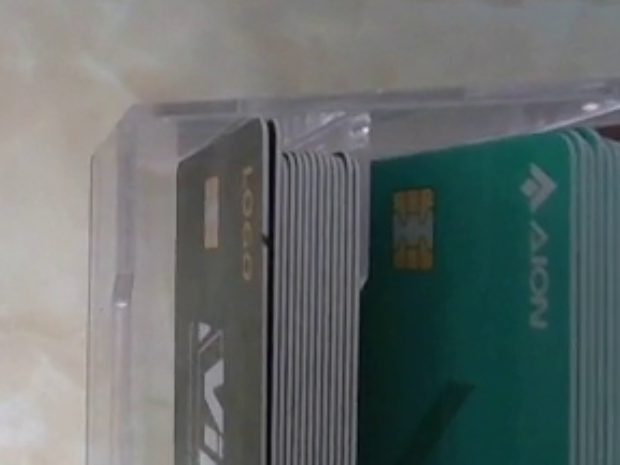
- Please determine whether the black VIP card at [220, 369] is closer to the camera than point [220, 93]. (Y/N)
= Y
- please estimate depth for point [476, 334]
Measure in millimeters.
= 107
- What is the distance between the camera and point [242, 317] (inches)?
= 4
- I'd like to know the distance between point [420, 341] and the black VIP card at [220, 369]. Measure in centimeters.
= 3
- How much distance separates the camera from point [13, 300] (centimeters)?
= 16
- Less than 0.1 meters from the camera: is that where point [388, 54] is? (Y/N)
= N
